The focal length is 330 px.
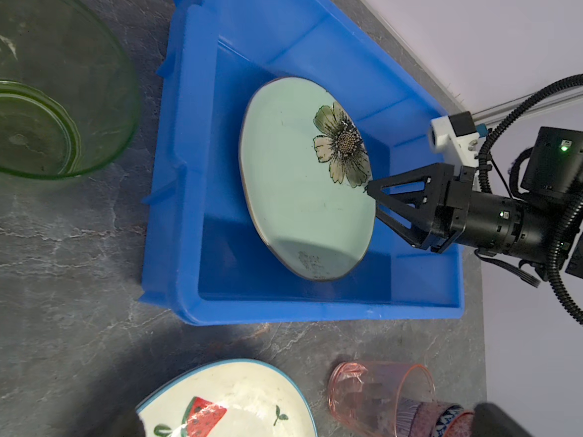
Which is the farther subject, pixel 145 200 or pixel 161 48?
pixel 161 48

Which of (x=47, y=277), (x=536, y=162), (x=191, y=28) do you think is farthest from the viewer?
(x=536, y=162)

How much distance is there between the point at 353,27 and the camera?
1.012 feet

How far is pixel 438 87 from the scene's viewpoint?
698 mm

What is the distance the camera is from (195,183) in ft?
0.595

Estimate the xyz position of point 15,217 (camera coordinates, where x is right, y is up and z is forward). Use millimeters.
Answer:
(-166, 0, 207)

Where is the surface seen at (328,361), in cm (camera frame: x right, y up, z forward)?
(4.2, -15.2, 37.0)

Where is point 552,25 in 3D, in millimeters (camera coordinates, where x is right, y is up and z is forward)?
(447, 308, 578)

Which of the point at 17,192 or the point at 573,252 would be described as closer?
the point at 17,192

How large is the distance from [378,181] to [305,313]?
199 mm

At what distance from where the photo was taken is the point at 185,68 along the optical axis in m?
0.187

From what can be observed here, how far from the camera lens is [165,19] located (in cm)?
29.0

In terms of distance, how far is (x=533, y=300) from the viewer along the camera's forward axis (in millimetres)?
665

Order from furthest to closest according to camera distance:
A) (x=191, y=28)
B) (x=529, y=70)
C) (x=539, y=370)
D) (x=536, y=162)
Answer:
(x=529, y=70) > (x=539, y=370) > (x=536, y=162) > (x=191, y=28)

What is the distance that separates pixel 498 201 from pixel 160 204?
12.46 inches

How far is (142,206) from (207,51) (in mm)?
119

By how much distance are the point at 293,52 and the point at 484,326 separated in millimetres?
668

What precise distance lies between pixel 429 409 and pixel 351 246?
0.622 feet

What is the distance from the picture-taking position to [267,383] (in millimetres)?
277

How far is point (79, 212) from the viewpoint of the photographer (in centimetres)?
22.9

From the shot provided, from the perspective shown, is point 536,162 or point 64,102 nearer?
point 64,102

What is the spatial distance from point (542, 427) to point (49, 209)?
0.837m

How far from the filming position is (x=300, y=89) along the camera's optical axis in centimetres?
34.5
